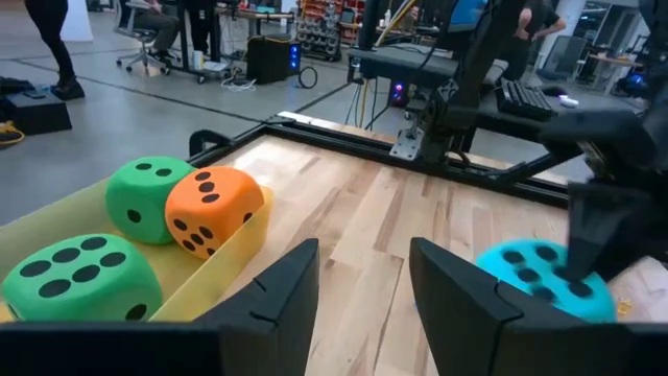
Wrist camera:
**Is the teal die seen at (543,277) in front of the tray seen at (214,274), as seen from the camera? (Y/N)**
Y.

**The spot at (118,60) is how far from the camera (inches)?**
Approximately 189 in.

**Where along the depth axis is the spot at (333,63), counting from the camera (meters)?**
Approximately 6.01 m.

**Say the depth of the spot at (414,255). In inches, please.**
Approximately 4 in.

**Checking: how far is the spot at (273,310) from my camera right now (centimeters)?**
Approximately 6 cm.

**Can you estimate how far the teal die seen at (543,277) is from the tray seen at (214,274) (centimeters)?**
Approximately 27 cm.

